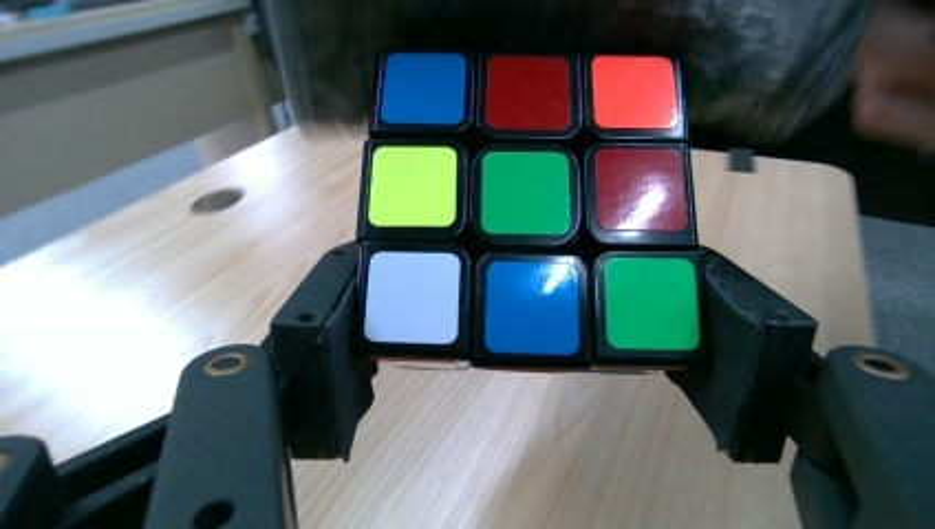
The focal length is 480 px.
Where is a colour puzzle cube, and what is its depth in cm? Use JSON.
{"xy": [530, 263], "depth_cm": 8.7}
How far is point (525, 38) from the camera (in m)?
0.096
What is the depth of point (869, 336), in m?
0.257
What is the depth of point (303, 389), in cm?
7.5
